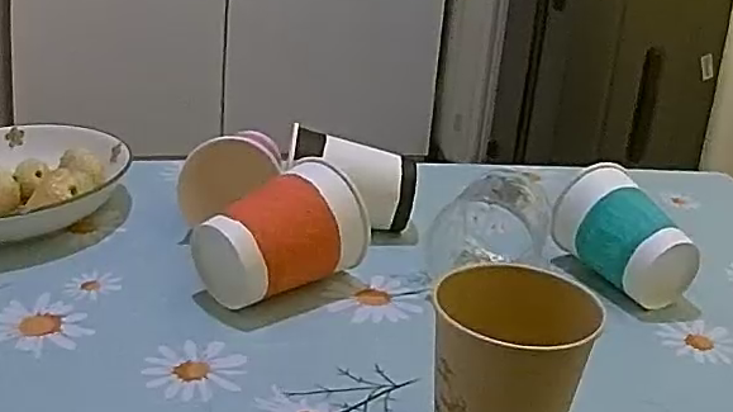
Question: Looking at the front of a transparency of this image, is the teal-sleeved cup @ <609, 226> on the left or right of the orange-sleeved cup @ <299, 226>?
Answer: right

Question: After img = np.flipud(img), which side of the teal-sleeved cup @ <609, 226> is the brown paper cup @ <496, 392> on, right or left?
Answer: left

Question: First claim: the brown paper cup @ <496, 392> is nearer the camera than the teal-sleeved cup @ <609, 226>. Second claim: the teal-sleeved cup @ <609, 226> is nearer the camera than the brown paper cup @ <496, 392>. Which is false, the second claim or the first claim?
Answer: the second claim

Question: Excluding the object nearer the left edge of the view, which one remains, the orange-sleeved cup @ <299, 226> or the brown paper cup @ <496, 392>?
Answer: the brown paper cup

Question: Assuming identical actual sizes, which would cover fewer pixels: the orange-sleeved cup @ <299, 226> or the brown paper cup @ <496, 392>?
Answer: the orange-sleeved cup

Question: If this photo were flipped upside down, would the orange-sleeved cup @ <299, 226> appear above the brown paper cup @ <496, 392>?
Answer: no

